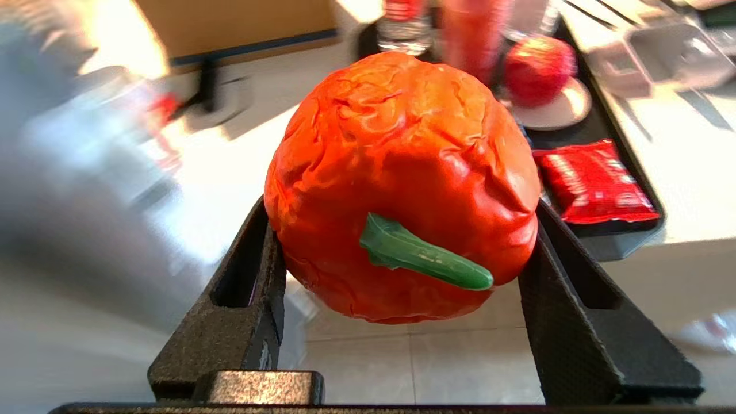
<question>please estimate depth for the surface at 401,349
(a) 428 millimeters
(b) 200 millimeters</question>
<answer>(a)</answer>
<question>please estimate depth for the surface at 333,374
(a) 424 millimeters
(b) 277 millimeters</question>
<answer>(a)</answer>
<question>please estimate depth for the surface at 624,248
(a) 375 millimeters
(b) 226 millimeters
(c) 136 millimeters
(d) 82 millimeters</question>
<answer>(a)</answer>
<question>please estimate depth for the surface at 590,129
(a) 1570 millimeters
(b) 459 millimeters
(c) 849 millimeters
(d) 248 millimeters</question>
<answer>(b)</answer>
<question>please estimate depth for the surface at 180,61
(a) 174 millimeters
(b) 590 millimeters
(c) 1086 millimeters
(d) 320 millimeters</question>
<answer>(b)</answer>
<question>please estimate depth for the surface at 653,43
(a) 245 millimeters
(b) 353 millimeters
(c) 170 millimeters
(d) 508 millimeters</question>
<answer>(d)</answer>
